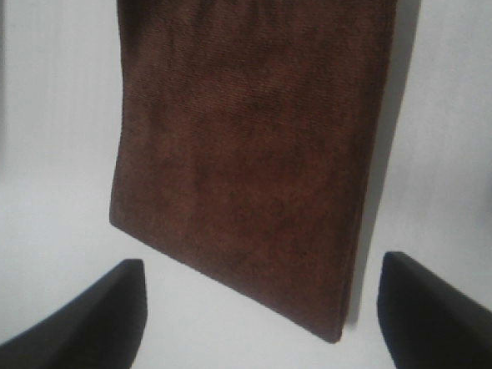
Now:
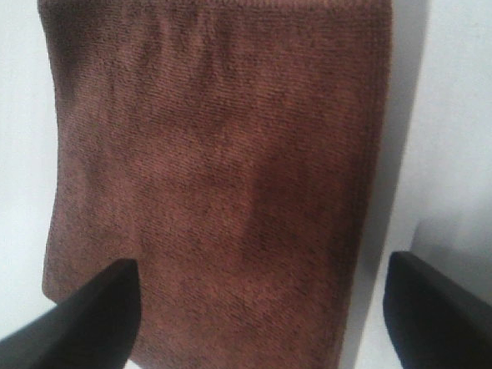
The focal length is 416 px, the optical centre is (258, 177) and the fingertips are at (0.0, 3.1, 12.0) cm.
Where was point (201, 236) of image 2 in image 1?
[247, 153]
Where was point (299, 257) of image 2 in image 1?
[326, 157]
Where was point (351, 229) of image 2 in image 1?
[368, 125]
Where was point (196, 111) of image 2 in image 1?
[243, 52]
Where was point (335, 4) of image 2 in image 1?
out of view
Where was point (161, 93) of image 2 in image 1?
[214, 41]
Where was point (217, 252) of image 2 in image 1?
[260, 165]
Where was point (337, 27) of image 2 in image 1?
out of view
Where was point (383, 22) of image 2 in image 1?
out of view
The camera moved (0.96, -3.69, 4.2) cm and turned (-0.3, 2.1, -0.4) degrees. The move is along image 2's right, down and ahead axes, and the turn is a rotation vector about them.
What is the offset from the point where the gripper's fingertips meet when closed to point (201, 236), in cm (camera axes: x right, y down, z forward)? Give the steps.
Match in image 1: (247, 153)
Lens distortion: small
Without the rotation = (247, 153) rotated by (0.3, -2.1, 0.4) degrees = (232, 151)
Disparity in y = 151 - 236 = -85 px
Pixels from centre = 151 - 177 = -26 px
Depth = (focal length × move down - pixels from centre × move ahead) / disparity = (416 × (-3.69) - (-26) × 4.2) / (-85) = (-1535.04 - (-109.2)) / (-85) = -1425.84 / (-85) = 16.8 cm
Right of the camera = (x - centre x) × depth / focal length = (201 - 258) × 16.8 / 416 = -2.3 cm
Down from the camera = (y - centre y) × depth / focal length = (236 - 177) × 16.8 / 416 = 2.4 cm
From the fingertips = (right, down, depth) - fingertips = (-2.3, 2.4, 16.8) - (0.0, 3.1, 12.0) = (-2.3, -0.7, 4.8) cm
Is that point where the fingertips would close? no
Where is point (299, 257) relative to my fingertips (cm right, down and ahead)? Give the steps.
Match in image 1: (326, 157)
Lens distortion: small
Without the rotation = (326, 157) rotated by (0.3, -2.1, 0.4) degrees = (311, 155)
Disparity in y = 155 - 257 = -102 px
Pixels from centre = 155 - 177 = -22 px
Depth = (focal length × move down - pixels from centre × move ahead) / disparity = (416 × (-3.69) - (-22) × 4.2) / (-102) = (-1535.04 - (-92.4)) / (-102) = -1442.64 / (-102) = 14.1 cm
Right of the camera = (x - centre x) × depth / focal length = (299 - 258) × 14.1 / 416 = 1.4 cm
Down from the camera = (y - centre y) × depth / focal length = (257 - 177) × 14.1 / 416 = 2.7 cm
From the fingertips = (right, down, depth) - fingertips = (1.4, 2.7, 14.1) - (0.0, 3.1, 12.0) = (1.4, -0.4, 2.1) cm
Is that point where the fingertips would close? no
